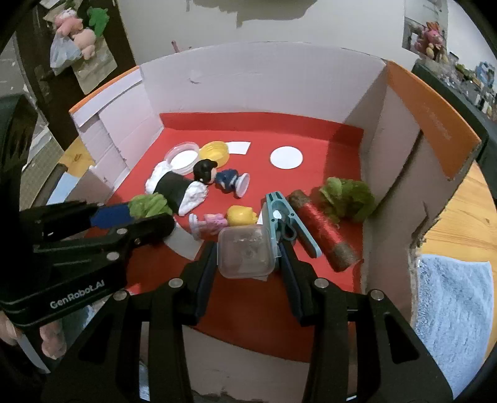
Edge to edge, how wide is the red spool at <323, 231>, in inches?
Best guess: 0.7 inches.
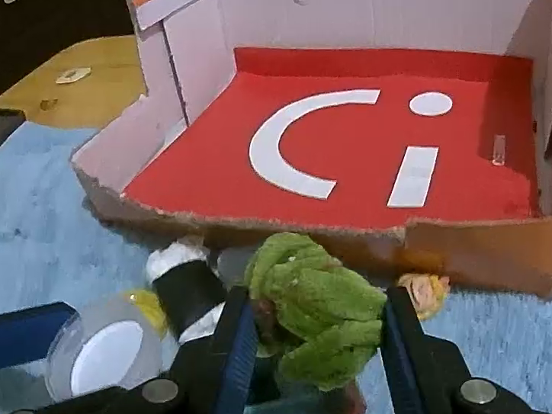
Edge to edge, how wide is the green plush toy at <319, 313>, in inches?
Best guess: 1.5 inches.
